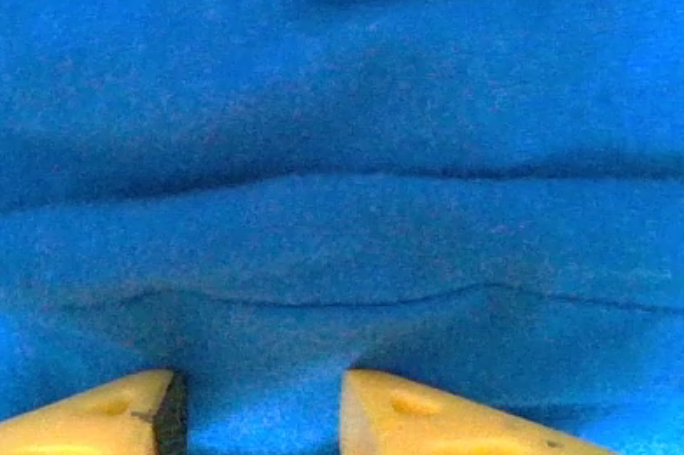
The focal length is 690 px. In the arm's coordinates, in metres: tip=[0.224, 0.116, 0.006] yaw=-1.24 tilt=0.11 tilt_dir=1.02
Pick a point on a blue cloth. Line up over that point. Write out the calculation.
Blue cloth: pixel (259, 56)
Spot straight below the gripper: (262, 404)
Gap right in the picture ≈ 0.000 m
Gap up in the picture ≈ 0.049 m
Picture right, in the arm's axes = (cos(yaw), sin(yaw)) = (cos(-1.24), sin(-1.24)) = (0.325, -0.946)
Picture up, in the arm's axes = (-sin(yaw), cos(yaw)) = (0.946, 0.325)
Move = gap right × picture right + gap up × picture up = 0.000 × (0.325, -0.946) + 0.049 × (0.946, 0.325) = (0.046, 0.016) m
Goal = tip + move = (0.224, 0.116) + (0.046, 0.016) = (0.270, 0.132) m
Length of the move = √(0.046² + 0.016²) = 0.049 m
Lined up already (within 0.02 m)? 0.049 ≥ 0.02, so no
